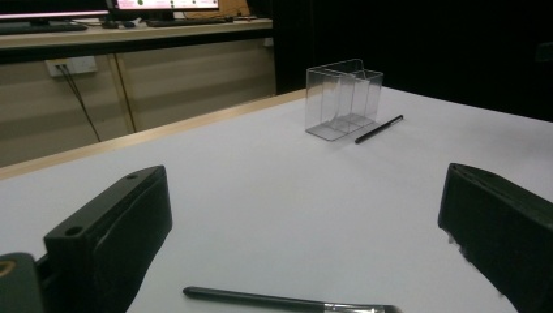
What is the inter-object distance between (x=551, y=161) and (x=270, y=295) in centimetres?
42.5

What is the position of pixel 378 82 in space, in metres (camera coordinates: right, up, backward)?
(0.167, 0.121, -0.461)

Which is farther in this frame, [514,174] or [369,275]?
[514,174]

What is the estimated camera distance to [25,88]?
44.70 inches

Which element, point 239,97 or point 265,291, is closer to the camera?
point 265,291

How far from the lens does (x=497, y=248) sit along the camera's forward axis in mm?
71

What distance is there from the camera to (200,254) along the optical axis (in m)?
0.245

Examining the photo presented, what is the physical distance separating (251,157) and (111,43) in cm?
85.4

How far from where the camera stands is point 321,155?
400mm

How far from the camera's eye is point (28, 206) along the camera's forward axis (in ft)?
0.991

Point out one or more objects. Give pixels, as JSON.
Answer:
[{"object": "silver ferrule", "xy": [347, 308]}]

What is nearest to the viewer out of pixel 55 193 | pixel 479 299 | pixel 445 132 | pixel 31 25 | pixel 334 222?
pixel 479 299

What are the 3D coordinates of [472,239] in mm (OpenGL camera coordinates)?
(54, -23, -78)

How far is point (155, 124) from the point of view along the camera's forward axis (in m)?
1.563

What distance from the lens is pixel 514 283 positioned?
67 mm

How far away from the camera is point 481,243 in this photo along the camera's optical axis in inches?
2.96

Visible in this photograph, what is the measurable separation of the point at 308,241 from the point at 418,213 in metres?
0.123

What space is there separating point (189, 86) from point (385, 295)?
5.232 ft
